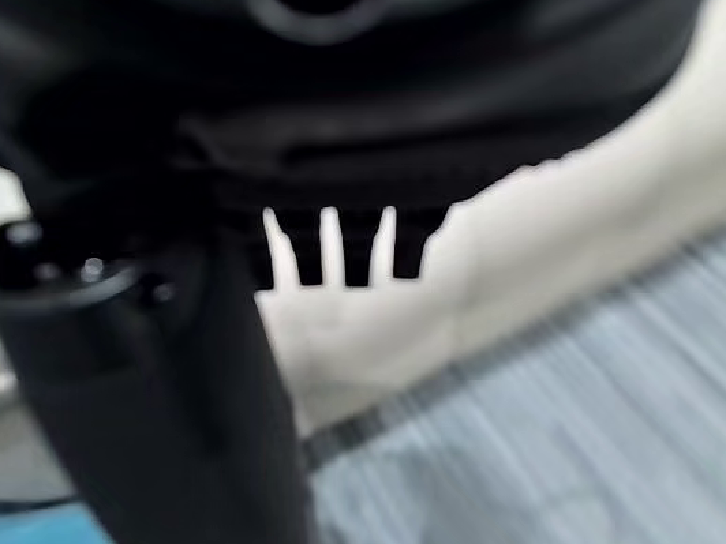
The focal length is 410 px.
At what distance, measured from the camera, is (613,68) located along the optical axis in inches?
2.04

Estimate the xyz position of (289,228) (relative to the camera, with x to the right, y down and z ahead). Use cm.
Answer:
(-1.7, -1.0, 9.5)

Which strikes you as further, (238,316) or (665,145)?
(665,145)

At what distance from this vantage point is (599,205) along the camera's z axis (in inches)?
14.61

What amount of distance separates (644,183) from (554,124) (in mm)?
396

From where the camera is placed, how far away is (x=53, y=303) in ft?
0.204

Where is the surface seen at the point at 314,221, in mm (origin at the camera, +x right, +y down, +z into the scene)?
(-11, -11, 93)

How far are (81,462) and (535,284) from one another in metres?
0.446

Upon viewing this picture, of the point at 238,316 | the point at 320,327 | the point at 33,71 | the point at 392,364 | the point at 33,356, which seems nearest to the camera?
the point at 33,71

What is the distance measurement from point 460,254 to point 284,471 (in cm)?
25.1

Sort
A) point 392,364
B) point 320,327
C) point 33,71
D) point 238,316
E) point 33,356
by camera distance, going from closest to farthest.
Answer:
point 33,71 → point 33,356 → point 238,316 → point 320,327 → point 392,364

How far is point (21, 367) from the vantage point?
68 mm

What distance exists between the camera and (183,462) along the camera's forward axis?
0.084 metres

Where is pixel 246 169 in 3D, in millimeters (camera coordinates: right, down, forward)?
(-17, -15, 61)

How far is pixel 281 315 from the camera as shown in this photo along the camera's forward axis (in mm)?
288

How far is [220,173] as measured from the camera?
0.206 ft

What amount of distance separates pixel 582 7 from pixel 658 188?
0.439m

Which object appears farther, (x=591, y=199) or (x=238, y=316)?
(x=591, y=199)

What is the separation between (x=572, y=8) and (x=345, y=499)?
62.7 centimetres

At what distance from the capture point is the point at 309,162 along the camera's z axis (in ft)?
0.199

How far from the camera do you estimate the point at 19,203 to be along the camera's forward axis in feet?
0.809

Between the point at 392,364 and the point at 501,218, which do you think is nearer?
the point at 501,218

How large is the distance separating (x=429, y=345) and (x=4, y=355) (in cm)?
40.2
